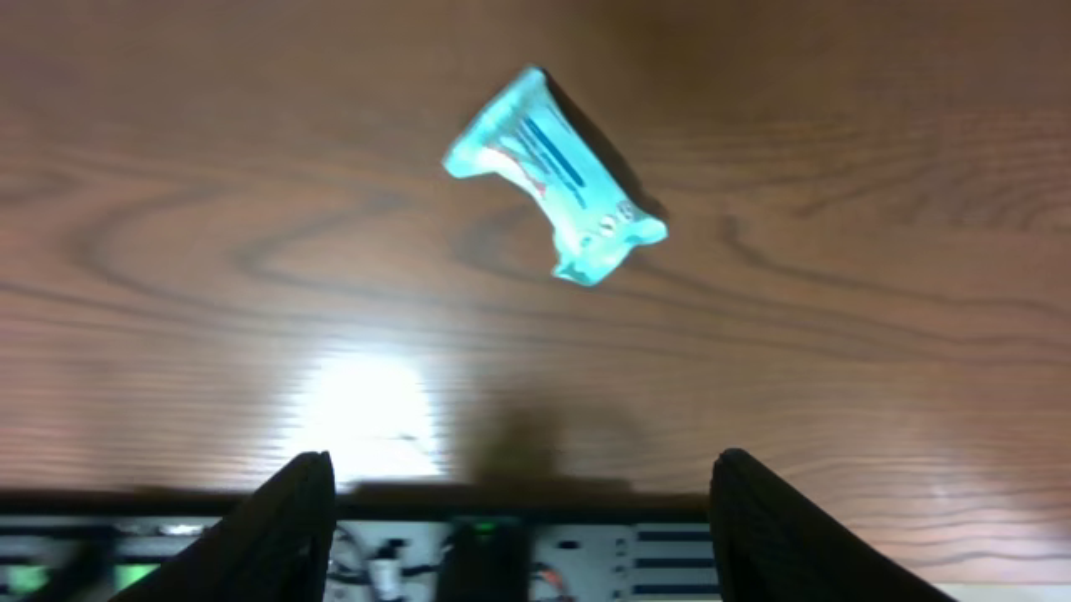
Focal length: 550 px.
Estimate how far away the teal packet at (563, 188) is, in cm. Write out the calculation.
Real size: about 12.0 cm
Edge pixels: (483, 108), (629, 254)
Size in the image = sqrt((629 - 483)^2 + (254 - 108)^2) = 206 px
Depth = focal length * real size / size in the image = 550 * 12.0 / 206 = 32.0 cm
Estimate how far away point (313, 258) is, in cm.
33.9
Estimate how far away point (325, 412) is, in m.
0.35
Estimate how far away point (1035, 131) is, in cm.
36.3
